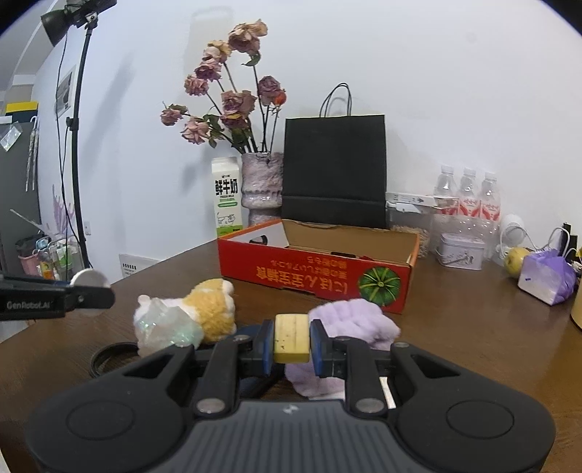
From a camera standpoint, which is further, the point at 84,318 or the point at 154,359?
the point at 84,318

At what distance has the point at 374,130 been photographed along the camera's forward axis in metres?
0.52

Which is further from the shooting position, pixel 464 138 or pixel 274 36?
pixel 274 36

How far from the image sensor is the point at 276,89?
51.4cm

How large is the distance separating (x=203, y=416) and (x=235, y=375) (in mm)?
19

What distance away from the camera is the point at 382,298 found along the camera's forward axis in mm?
351

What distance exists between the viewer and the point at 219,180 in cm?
65.5

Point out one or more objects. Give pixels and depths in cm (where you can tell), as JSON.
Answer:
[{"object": "pale yellow block", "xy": [291, 338], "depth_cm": 11.5}, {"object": "black ring", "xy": [113, 358]}, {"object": "lilac fluffy cloth", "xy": [355, 318], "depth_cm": 20.9}]

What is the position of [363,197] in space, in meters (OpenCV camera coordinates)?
(0.161, -0.144, 0.581)

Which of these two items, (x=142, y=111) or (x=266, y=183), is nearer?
(x=266, y=183)

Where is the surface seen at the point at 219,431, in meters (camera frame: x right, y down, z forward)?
(-0.015, 0.035, 0.046)

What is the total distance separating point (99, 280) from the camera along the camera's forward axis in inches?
7.29

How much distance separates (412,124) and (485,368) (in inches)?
23.73

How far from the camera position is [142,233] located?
107.4 cm

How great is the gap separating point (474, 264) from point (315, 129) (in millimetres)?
481

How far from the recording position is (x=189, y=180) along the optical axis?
0.90 metres

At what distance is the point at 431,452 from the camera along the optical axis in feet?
0.12

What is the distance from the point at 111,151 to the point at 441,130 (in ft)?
4.51
